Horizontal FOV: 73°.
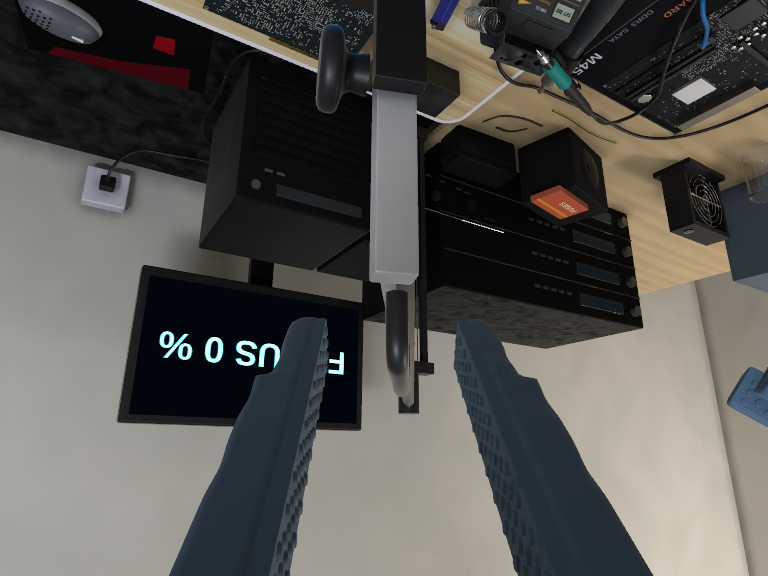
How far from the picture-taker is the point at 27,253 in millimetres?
1040

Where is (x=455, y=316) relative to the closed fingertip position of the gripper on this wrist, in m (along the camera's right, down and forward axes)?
(0.154, 0.045, 0.970)

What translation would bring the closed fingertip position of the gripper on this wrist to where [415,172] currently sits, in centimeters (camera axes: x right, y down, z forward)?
(1.0, -6.2, 3.3)

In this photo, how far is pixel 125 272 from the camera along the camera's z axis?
1128mm

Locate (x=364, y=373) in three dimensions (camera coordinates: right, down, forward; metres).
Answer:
(-0.052, 0.226, 1.374)

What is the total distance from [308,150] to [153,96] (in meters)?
0.335

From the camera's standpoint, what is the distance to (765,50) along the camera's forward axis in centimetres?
73.0

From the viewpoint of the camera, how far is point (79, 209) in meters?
1.112

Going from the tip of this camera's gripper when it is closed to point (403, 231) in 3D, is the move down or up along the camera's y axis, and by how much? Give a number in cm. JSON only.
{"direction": "up", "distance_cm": 3.8}

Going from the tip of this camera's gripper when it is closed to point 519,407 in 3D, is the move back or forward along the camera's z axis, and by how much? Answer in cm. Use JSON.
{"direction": "back", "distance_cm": 5.2}

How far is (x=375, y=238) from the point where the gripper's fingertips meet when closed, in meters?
0.042

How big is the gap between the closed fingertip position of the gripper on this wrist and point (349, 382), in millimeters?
996

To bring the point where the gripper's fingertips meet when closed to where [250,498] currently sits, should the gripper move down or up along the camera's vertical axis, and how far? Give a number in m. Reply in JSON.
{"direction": "down", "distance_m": 0.018}

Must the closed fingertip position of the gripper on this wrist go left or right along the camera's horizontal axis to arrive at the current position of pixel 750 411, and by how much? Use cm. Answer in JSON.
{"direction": "right", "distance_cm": 14.3}

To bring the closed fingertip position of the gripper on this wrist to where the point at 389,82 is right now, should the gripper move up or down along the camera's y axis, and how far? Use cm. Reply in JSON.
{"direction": "up", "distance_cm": 9.8}

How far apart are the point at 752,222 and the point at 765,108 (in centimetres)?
30.6

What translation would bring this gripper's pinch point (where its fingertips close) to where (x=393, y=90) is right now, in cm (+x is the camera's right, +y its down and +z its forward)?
(0.1, -9.6, 4.0)

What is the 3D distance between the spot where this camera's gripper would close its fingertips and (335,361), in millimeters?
986

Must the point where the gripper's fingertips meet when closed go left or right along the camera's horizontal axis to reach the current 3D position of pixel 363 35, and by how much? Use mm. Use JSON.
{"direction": "left", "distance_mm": 30}

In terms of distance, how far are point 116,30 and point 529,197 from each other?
752mm
